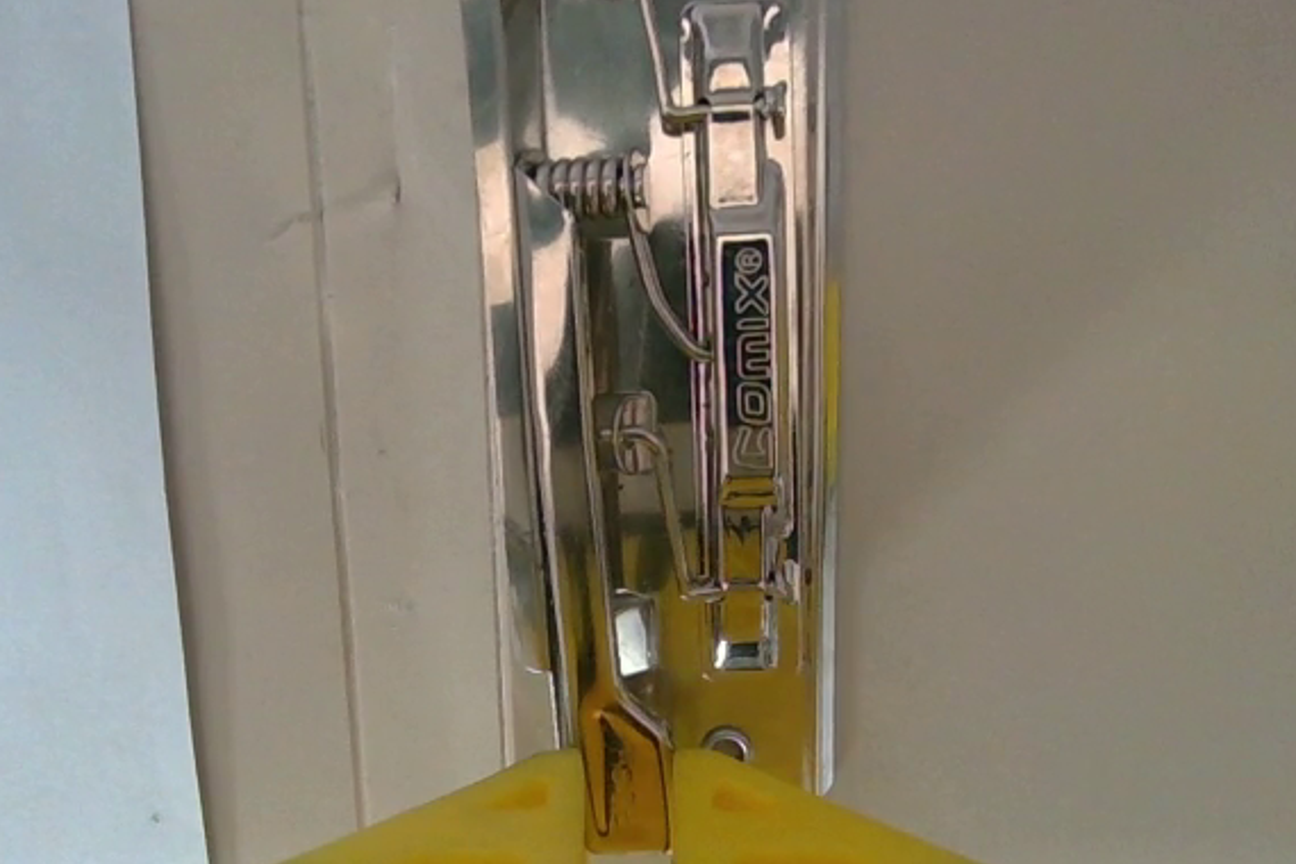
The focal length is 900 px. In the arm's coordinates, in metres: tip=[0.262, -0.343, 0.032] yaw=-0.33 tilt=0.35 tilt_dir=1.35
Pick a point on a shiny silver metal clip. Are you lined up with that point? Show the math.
Shiny silver metal clip: at (742, 355)
Where the gripper would land: (633, 749)
Gap right in the picture ≈ 0.012 m
Gap up in the picture ≈ 0.046 m
Picture right, in the arm's axes = (cos(yaw), sin(yaw)) = (cos(-0.33), sin(-0.33)) = (0.946, -0.324)
Picture up, in the arm's axes = (-sin(yaw), cos(yaw)) = (0.324, 0.946)
Move = gap right × picture right + gap up × picture up = 0.012 × (0.946, -0.324) + 0.046 × (0.324, 0.946) = (0.026, 0.040) m
Goal = tip + move = (0.262, -0.343) + (0.026, 0.040) = (0.288, -0.303) m
Length of the move = √(0.026² + 0.040²) = 0.048 m
Lined up (within 0.02 m)? 0.048 ≥ 0.02, so no
